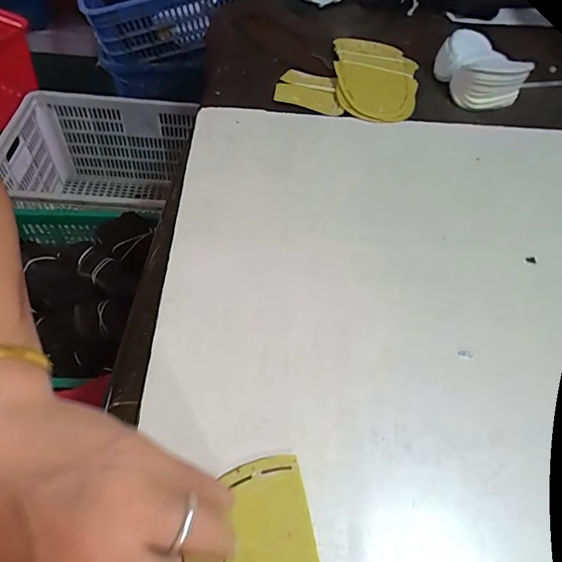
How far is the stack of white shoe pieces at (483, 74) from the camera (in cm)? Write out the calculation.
Edges: (438, 52), (517, 96)
Real span: about 11.4 cm
Apparent span = sqrt((517 - 438)^2 + (96 - 52)^2) = 90 px
Focal length: about 420 px
Depth = focal length * real span / apparent span = 420 * 11.4 / 90 = 53.2 cm
